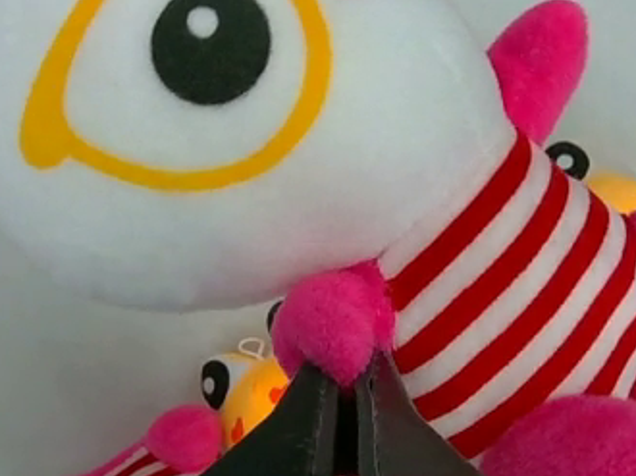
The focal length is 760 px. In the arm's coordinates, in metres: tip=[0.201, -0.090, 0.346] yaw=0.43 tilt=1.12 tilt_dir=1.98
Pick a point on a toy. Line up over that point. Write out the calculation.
Toy: pixel (203, 76)
Spot straight below the gripper: (331, 435)
Gap right in the image: about -0.027 m
Gap up in the image: about 0.049 m
Image right, in the arm's axes = (cos(yaw), sin(yaw)) = (cos(0.43), sin(0.43)) = (0.909, 0.417)
Image up, in the arm's axes = (-sin(yaw), cos(yaw)) = (-0.417, 0.909)
Move = gap right * image right + gap up * image up = -0.027 * (0.909, 0.417) + 0.049 * (-0.417, 0.909) = (-0.045, 0.033) m
New position = tip + move = (0.201, -0.090) + (-0.045, 0.033) = (0.156, -0.057) m
Length of the move = sqrt((-0.045)^2 + 0.033^2) = 0.056 m
Lined up before the move (within 0.02 m)? 0.056 >= 0.02, so no
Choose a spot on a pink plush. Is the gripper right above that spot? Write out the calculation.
Pink plush: pixel (588, 457)
Spot straight below the gripper: (331, 435)
Gap right in the image: about 0.045 m
Gap up in the image: about -0.017 m
Image right, in the arm's axes = (cos(yaw), sin(yaw)) = (cos(0.43), sin(0.43)) = (0.909, 0.417)
Image up, in the arm's axes = (-sin(yaw), cos(yaw)) = (-0.417, 0.909)
Move = gap right * image right + gap up * image up = 0.045 * (0.909, 0.417) + (-0.017) * (-0.417, 0.909) = (0.048, 0.003) m
New position = tip + move = (0.201, -0.090) + (0.048, 0.003) = (0.249, -0.087) m
Length of the move = sqrt(0.048^2 + 0.003^2) = 0.048 m
Lined up (within 0.02 m)? 0.048 >= 0.02, so no
